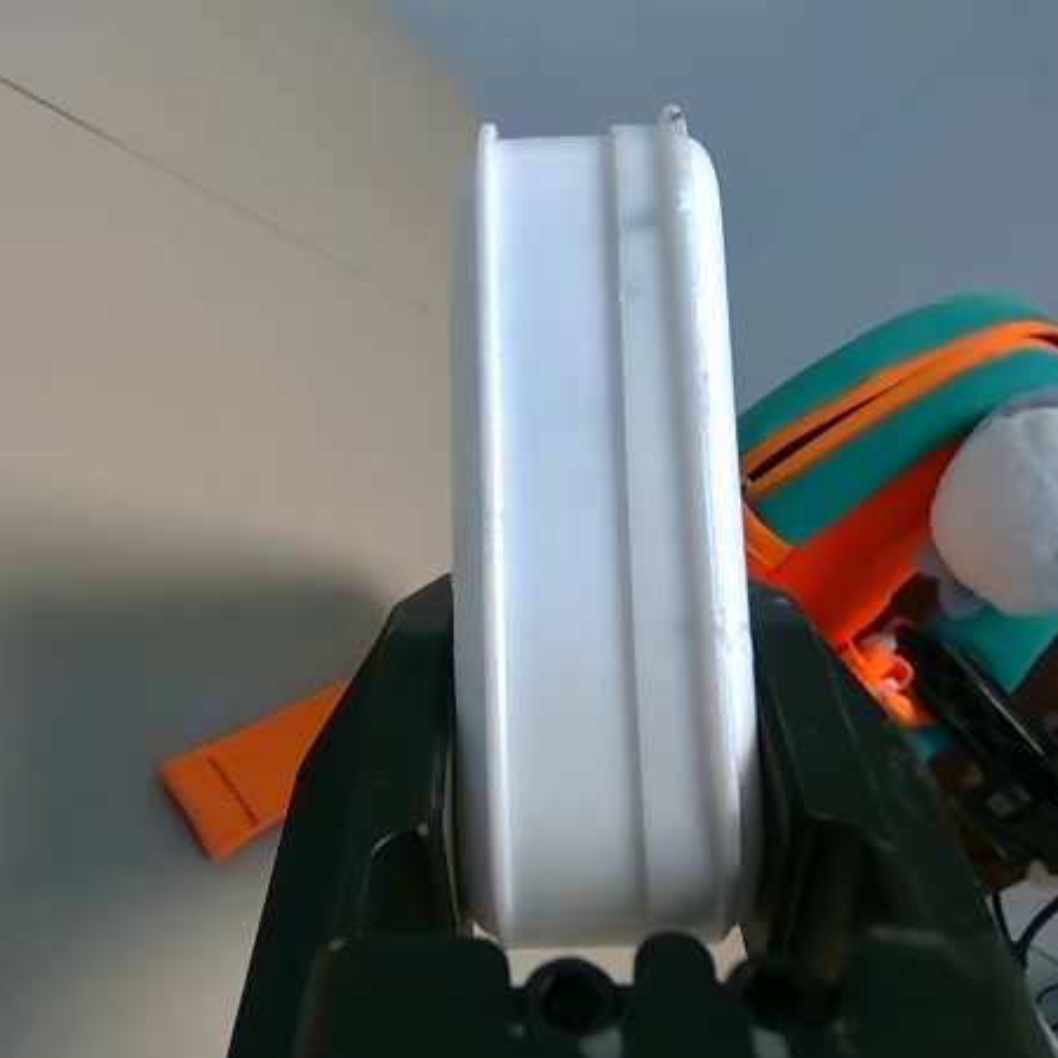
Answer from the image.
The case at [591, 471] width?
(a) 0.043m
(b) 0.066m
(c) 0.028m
(c) 0.028m
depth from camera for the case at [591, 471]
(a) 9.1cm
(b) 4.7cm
(a) 9.1cm
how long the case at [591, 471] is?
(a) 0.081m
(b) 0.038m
(a) 0.081m
